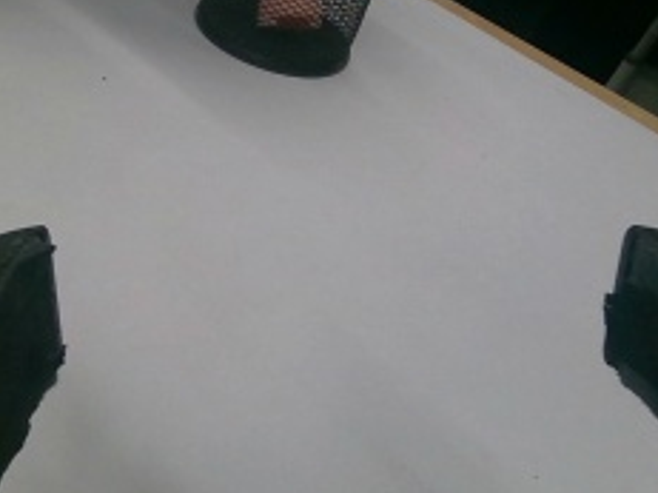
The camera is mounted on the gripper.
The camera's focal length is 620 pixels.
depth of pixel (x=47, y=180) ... 18.9 cm
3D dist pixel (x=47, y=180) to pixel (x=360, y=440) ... 12.2 cm
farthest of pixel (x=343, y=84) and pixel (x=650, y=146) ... Pixel (x=650, y=146)
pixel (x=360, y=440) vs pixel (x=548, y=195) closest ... Pixel (x=360, y=440)
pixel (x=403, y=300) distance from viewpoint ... 20.4 cm
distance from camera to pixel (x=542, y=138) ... 33.5 cm
